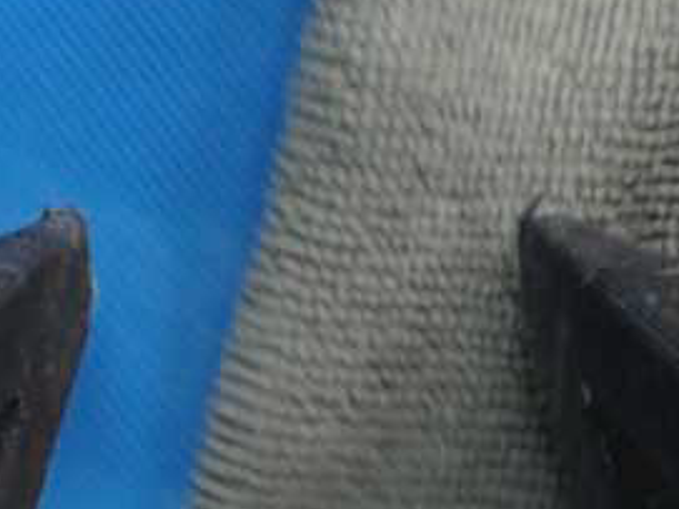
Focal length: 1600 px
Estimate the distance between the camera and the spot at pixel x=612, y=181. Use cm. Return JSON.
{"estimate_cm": 14.5}
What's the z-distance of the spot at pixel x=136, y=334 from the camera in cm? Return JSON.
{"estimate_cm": 15.7}
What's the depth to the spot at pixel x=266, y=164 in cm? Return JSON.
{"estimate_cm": 15.3}
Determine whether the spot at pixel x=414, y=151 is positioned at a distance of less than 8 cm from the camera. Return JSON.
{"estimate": false}
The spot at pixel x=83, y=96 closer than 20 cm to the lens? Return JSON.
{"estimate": true}
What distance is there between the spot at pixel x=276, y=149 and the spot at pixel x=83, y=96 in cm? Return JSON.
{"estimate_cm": 2.0}
